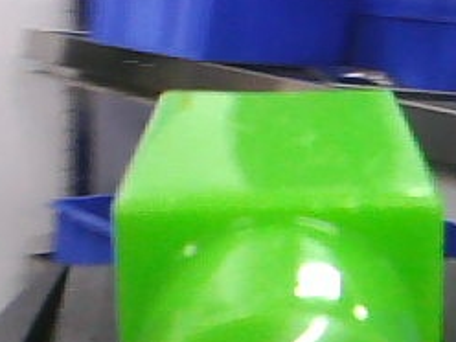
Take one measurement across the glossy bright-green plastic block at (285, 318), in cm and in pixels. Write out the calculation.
True span ≈ 3.2 cm
Opposite edges: (118, 318), (442, 318)
Span in pixels = 442 - 118 = 324 px
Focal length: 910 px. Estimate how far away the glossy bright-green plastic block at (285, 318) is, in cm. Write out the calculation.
Distance from the camera = focal length · true span / span in pixels = 910 · 3.2 / 324 = 9.0 cm
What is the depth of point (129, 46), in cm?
194.3
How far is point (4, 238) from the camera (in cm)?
242.0
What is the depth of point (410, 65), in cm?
206.5
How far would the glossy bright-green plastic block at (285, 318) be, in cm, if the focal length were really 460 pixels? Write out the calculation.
Distance from the camera = focal length · true span / span in pixels = 460 · 3.2 / 324 = 4.5 cm
